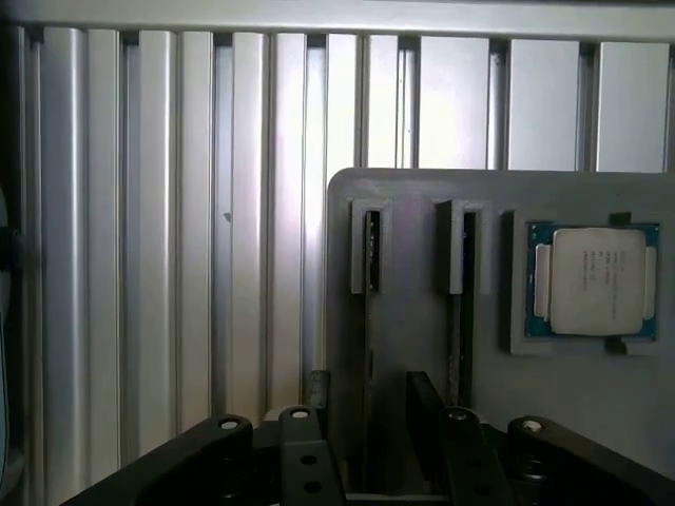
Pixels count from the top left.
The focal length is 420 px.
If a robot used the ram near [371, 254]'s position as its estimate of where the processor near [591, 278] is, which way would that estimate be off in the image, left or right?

left

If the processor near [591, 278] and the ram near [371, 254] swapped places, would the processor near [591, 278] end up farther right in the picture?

no

